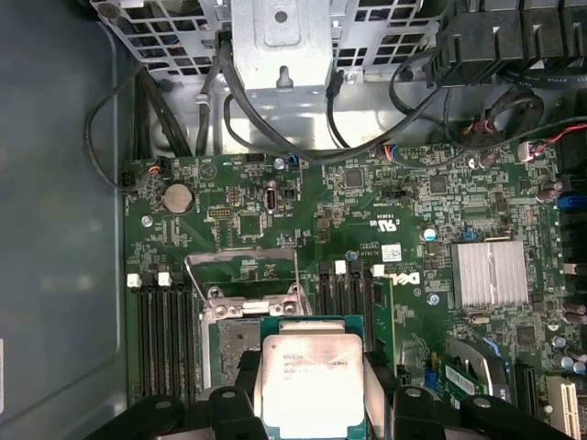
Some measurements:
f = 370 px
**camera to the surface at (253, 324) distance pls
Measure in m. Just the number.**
0.244

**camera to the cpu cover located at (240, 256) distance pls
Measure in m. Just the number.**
0.252

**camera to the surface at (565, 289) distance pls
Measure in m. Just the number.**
0.245

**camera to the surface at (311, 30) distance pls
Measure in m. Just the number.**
0.177

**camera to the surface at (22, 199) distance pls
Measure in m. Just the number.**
0.162

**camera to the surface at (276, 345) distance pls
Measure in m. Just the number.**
0.156

